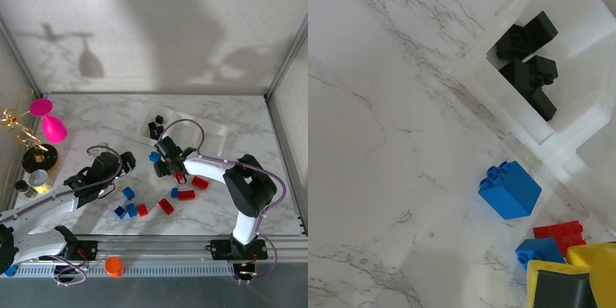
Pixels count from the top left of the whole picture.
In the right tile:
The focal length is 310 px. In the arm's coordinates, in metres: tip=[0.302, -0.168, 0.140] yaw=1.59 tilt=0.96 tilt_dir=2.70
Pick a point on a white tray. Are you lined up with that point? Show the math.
White tray: at (591, 115)
Going straight down, the gripper lands at: (332, 261)
Offset right in the picture ≈ 0.189 m
Offset up in the picture ≈ 0.126 m
Picture right, in the arm's axes = (cos(yaw), sin(yaw)) = (cos(1.59), sin(1.59)) = (-0.019, 1.000)
Picture up, in the arm's axes = (-sin(yaw), cos(yaw)) = (-1.000, -0.019)
Move = offset right * picture right + offset up * picture up = 0.189 * (-0.019, 1.000) + 0.126 * (-1.000, -0.019) = (-0.130, 0.187) m
New position = tip + move = (0.302, -0.168) + (-0.130, 0.187) = (0.172, 0.019) m
Length of the move = sqrt((-0.130)^2 + 0.187^2) = 0.228 m
Lined up (within 0.02 m)? 0.228 >= 0.02, so no
